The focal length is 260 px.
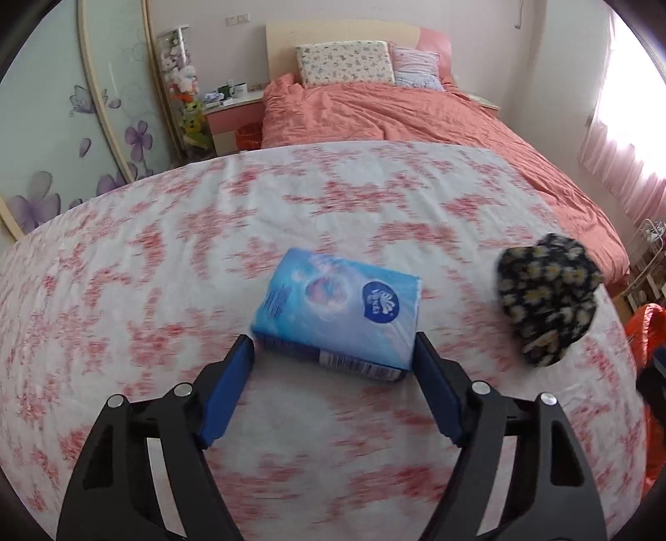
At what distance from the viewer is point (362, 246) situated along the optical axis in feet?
0.548

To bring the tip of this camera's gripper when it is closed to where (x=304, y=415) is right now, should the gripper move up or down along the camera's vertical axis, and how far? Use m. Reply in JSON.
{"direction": "down", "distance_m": 0.031}

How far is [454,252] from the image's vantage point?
16.4cm

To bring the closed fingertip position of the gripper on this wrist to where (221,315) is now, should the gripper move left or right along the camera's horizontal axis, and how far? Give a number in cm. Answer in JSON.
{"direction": "left", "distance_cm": 6.3}

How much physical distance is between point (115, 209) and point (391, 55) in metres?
2.079

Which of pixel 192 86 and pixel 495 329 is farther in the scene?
pixel 192 86

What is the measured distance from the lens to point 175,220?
0.621ft

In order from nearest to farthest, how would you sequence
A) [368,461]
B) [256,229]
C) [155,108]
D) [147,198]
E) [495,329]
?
[368,461]
[495,329]
[256,229]
[147,198]
[155,108]

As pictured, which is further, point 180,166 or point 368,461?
point 180,166

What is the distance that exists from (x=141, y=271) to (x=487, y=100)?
121.21 inches

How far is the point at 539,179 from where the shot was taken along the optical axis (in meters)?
0.767

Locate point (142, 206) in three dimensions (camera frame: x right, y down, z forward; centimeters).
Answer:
(-19.8, -6.9, 20.9)

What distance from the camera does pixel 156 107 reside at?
1.314 m

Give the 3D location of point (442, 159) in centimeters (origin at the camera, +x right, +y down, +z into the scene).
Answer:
(12.4, -12.6, 24.9)

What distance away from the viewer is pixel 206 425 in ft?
0.203

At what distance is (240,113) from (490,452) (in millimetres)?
1888

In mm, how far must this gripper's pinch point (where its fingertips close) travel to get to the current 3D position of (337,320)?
23

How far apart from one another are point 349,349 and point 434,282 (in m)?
0.076

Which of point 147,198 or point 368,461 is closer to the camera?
point 368,461

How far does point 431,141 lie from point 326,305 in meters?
1.033

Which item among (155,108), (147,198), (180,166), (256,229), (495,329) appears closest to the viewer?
(495,329)

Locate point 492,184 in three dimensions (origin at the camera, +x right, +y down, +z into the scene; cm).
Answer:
(17.2, -9.4, 22.5)

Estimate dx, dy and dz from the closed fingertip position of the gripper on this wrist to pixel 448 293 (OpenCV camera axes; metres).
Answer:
(0.071, -0.022, 0.014)

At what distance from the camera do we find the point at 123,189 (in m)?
0.239

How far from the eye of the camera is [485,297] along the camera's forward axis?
0.142 m

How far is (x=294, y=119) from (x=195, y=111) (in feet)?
3.557

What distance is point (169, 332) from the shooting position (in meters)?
0.128
